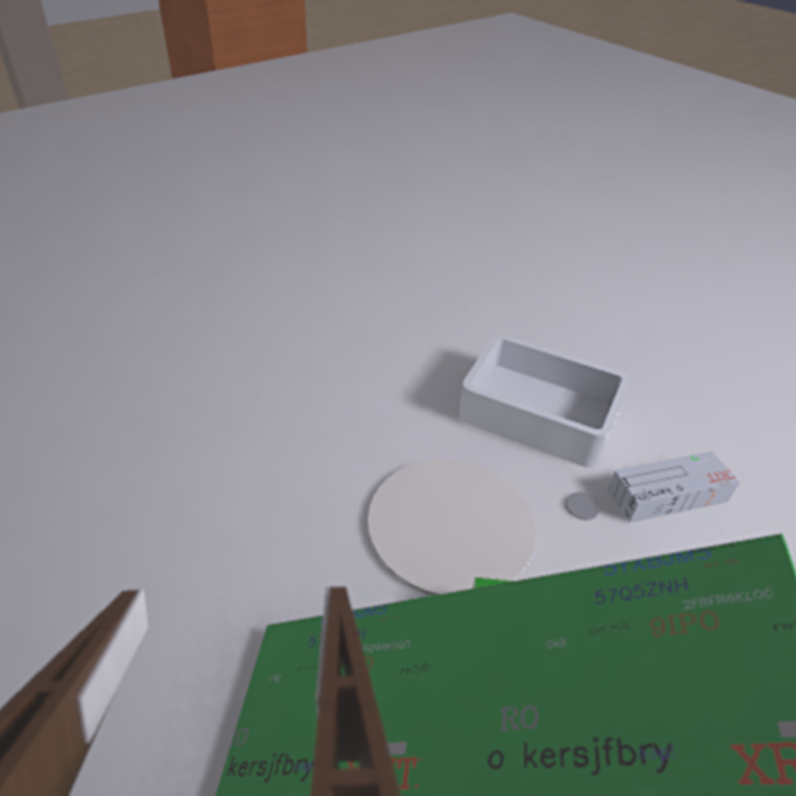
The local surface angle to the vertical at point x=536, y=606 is 56 degrees.
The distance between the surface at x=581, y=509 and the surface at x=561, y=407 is 3.3 inches.
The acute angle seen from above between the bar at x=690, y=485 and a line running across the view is 16 degrees.
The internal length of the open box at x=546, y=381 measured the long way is 3.3 inches.
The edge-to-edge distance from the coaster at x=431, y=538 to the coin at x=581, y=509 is 0.9 inches.
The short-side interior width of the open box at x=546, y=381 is 2.2 inches.
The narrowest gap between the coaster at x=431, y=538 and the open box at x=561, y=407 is 1.3 inches.
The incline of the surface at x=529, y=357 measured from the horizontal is 89 degrees.
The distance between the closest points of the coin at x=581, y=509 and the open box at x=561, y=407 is 0.9 inches.
